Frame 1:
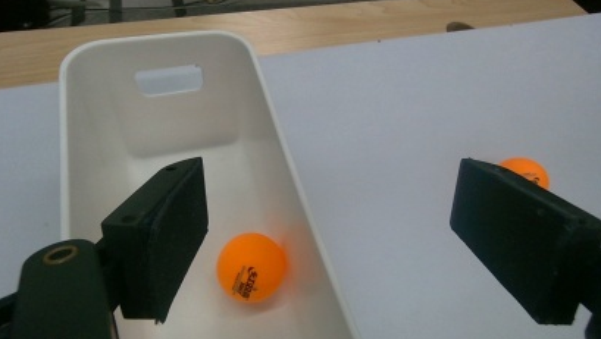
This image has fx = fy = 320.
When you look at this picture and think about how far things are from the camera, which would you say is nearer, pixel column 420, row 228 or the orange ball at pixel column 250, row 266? The orange ball at pixel column 250, row 266.
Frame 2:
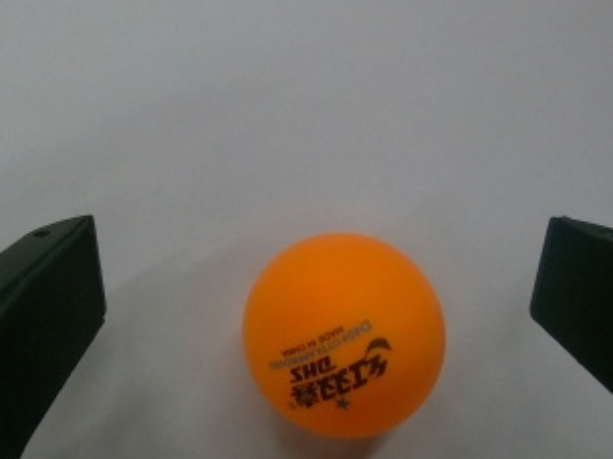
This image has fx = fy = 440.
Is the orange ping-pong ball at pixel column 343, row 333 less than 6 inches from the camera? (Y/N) Y
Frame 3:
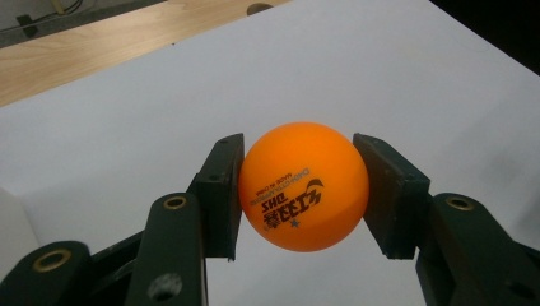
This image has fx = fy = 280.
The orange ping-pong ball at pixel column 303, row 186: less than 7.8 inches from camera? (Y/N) Y
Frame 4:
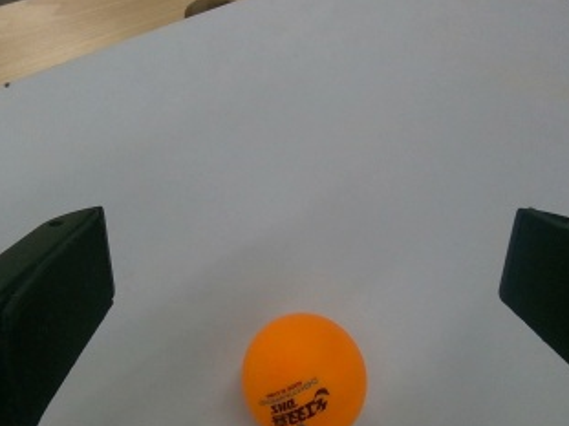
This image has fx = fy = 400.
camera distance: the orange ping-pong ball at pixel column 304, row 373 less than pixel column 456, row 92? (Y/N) Y
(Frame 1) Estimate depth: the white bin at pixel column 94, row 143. It's about 7.0 inches away.
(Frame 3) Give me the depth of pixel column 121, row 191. Looks like 8.9 inches.
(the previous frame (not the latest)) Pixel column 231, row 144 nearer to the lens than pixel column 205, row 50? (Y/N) Y
